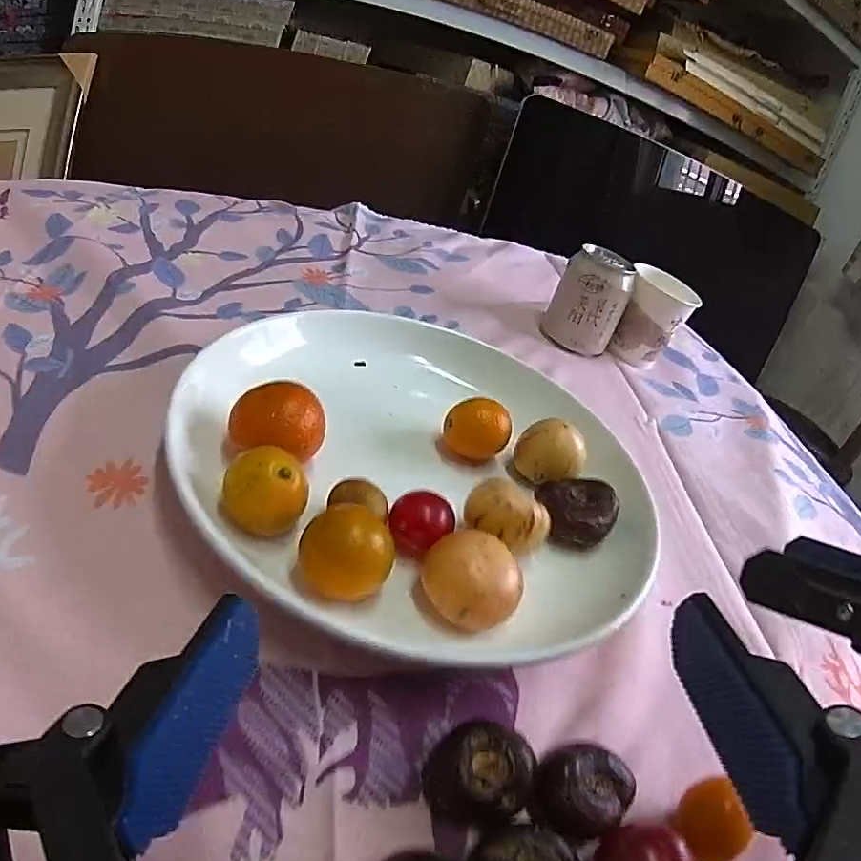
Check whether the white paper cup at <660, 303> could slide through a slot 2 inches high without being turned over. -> No
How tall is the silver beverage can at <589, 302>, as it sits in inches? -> Approx. 3.2 inches
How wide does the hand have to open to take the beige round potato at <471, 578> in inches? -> Approx. 1.6 inches
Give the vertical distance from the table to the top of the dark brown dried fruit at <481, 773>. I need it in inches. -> Approx. 0.8 inches
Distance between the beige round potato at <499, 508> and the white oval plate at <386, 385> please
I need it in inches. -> Approx. 5.6 inches
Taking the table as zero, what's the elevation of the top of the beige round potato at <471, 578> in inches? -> Approx. 1.5 inches
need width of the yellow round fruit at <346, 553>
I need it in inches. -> Approx. 1.4 inches
